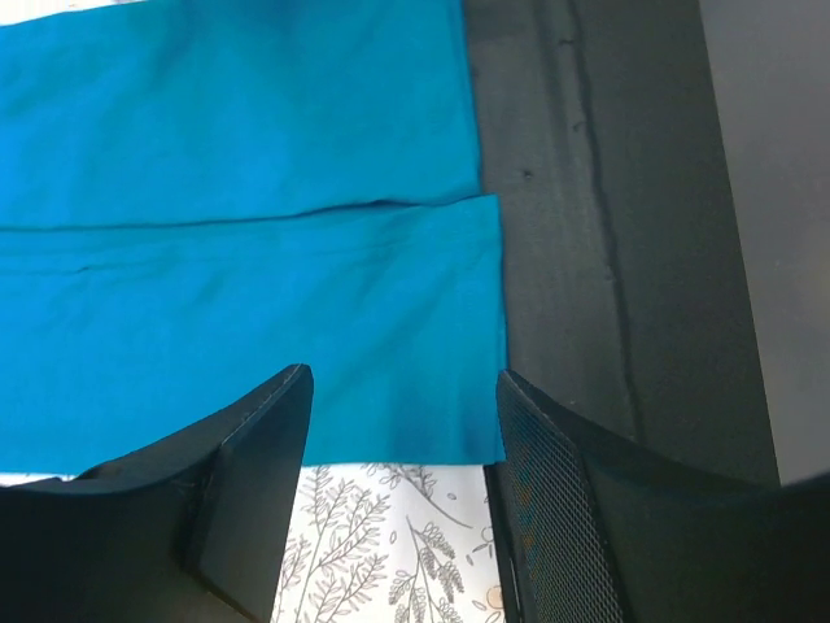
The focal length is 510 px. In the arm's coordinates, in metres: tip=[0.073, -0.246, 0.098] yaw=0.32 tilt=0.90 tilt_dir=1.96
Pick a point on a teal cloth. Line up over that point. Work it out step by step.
Teal cloth: pixel (139, 330)
Spot straight below the gripper: (417, 360)
Gap right in the image ≈ -0.134 m
Gap up in the image ≈ 0.012 m
Image right, in the arm's axes = (cos(yaw), sin(yaw)) = (cos(0.32), sin(0.32)) = (0.949, 0.315)
Image up, in the arm's axes = (-sin(yaw), cos(yaw)) = (-0.315, 0.949)
Move = gap right * image right + gap up * image up = -0.134 * (0.949, 0.315) + 0.012 * (-0.315, 0.949) = (-0.131, -0.031) m
New position = tip + move = (0.073, -0.246) + (-0.131, -0.031) = (-0.058, -0.277) m
Length of the move = sqrt((-0.131)^2 + (-0.031)^2) = 0.135 m
Lined up to begin with (within 0.02 m)? 0.135 >= 0.02, so no
